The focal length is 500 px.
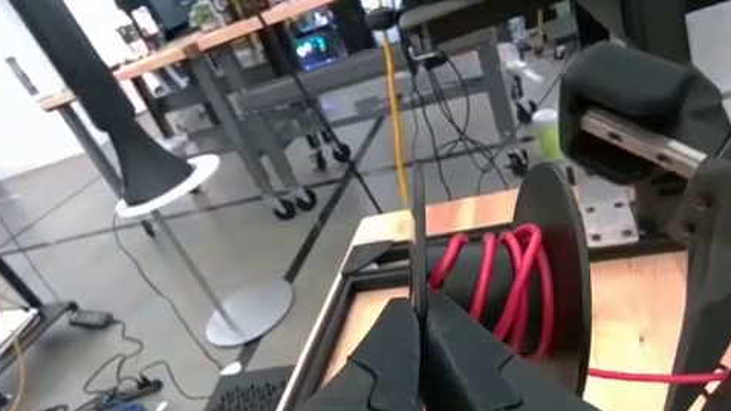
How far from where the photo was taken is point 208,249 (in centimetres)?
275.6

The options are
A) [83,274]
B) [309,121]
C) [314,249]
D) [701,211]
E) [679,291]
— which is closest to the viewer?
[701,211]

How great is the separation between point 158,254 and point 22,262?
1.328 m

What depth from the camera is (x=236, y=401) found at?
31.74 inches

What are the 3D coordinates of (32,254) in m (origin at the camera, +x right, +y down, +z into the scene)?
(-2.463, 0.365, 3.657)

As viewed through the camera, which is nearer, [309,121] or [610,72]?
[610,72]

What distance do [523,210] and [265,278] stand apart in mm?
2221

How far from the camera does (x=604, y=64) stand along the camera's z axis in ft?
0.580

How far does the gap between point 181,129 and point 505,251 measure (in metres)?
3.675

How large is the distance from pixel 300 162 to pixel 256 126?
0.693 m

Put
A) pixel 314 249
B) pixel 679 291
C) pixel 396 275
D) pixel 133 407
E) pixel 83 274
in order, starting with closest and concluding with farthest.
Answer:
pixel 679 291 → pixel 396 275 → pixel 133 407 → pixel 314 249 → pixel 83 274

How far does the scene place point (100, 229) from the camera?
360.5 cm

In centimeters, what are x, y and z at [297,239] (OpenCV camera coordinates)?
(-34.2, 17.2, 249.4)

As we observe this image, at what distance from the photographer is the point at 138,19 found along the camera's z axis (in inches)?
115.27

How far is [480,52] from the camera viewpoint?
1.989 meters

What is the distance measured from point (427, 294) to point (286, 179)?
2639 millimetres

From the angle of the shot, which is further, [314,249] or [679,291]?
[314,249]

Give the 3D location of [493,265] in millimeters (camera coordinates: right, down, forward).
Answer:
(31, 15, 120)

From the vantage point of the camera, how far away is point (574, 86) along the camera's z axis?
0.592 feet

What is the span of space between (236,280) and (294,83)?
96.8 centimetres

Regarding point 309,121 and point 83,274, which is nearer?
point 309,121

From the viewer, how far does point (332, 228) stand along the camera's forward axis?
2459 mm

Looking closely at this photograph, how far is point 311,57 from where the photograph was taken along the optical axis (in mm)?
2477
